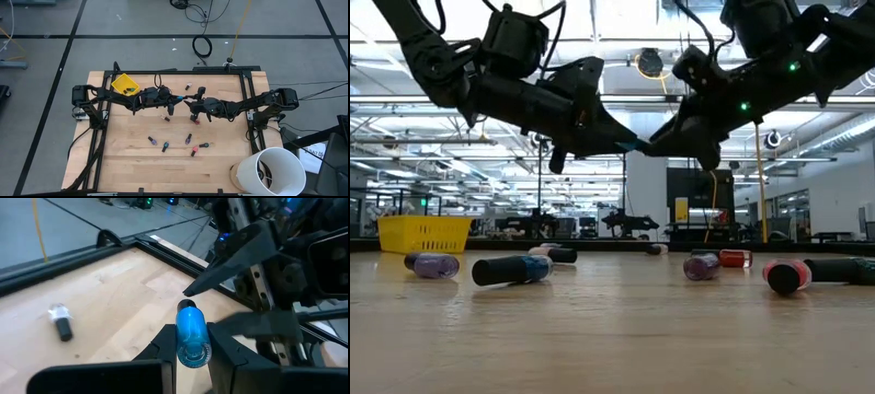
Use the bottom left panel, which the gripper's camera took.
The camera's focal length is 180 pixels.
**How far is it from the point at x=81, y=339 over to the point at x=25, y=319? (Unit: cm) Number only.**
7.9

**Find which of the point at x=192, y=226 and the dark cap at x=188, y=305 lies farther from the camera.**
point at x=192, y=226

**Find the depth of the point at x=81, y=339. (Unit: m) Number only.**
0.244

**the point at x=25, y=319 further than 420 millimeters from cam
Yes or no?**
No

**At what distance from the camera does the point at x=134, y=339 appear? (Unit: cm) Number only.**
27.7

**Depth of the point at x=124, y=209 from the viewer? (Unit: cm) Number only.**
381.2

